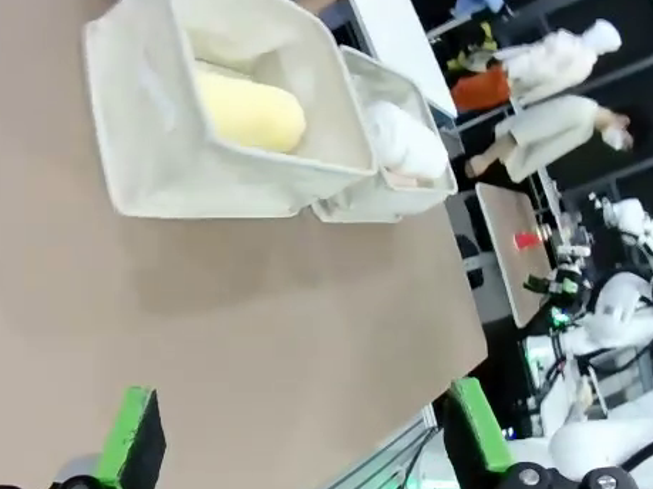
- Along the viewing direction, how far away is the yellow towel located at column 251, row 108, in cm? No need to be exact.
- The yellow towel located at column 251, row 108 sits about 53 centimetres away.
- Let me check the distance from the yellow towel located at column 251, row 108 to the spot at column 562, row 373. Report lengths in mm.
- Around 2217 millimetres.
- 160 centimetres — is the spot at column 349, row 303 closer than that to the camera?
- yes
